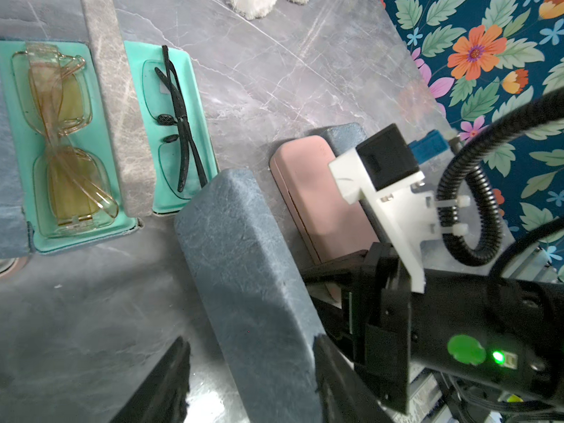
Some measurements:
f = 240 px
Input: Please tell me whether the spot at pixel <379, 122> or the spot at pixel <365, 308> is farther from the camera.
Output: the spot at pixel <379, 122>
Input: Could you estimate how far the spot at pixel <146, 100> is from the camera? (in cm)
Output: 20.6 centimeters
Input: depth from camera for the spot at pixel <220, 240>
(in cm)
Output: 13.8 centimeters
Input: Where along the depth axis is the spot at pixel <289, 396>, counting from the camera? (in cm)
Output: 12.3 centimeters
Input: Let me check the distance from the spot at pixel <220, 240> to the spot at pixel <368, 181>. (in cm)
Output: 9.6 centimeters
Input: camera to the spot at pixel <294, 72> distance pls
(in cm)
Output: 33.5 centimeters
